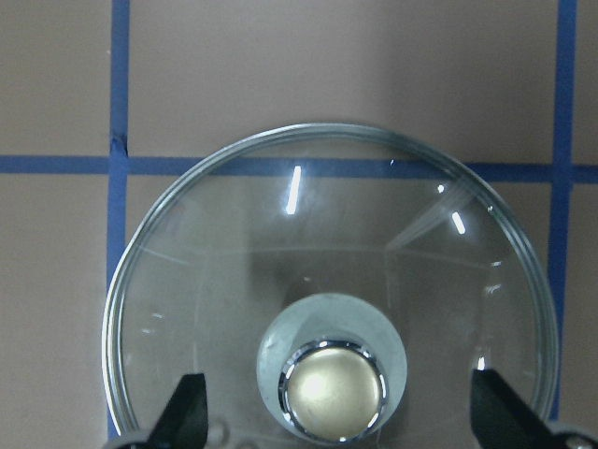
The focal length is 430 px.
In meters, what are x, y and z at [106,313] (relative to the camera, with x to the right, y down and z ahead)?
(-0.107, 0.049, 0.235)

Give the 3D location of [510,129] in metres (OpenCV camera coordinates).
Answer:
(0.110, -0.050, 0.229)

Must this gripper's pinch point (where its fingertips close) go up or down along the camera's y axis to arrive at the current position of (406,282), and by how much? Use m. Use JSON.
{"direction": "up", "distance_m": 0.026}

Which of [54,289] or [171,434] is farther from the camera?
[54,289]

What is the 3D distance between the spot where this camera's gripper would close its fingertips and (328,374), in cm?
1.2

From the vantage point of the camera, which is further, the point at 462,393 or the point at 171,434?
the point at 462,393

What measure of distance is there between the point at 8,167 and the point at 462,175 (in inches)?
9.72

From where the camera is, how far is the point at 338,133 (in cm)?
23.0

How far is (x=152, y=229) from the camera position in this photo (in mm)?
235

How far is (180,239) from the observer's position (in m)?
0.24

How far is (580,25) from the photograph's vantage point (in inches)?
8.91

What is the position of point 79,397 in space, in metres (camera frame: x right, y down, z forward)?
(-0.125, 0.097, 0.241)

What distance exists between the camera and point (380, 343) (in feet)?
0.62

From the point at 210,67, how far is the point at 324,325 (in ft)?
0.48

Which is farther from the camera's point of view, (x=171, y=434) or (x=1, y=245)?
(x=1, y=245)

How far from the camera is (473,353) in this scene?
23.4 centimetres

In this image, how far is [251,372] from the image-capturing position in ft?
0.78

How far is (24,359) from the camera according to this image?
0.24m

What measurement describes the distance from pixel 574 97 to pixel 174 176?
0.22 m

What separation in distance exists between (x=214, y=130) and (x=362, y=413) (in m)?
0.16

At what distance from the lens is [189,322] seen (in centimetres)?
23.7

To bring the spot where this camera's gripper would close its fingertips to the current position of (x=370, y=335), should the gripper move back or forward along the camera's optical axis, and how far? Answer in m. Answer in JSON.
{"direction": "forward", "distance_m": 0.028}

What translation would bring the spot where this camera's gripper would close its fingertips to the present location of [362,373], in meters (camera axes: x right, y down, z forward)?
(0.012, 0.001, 0.011)

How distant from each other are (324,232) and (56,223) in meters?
0.15

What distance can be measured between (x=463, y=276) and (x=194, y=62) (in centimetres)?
18.5
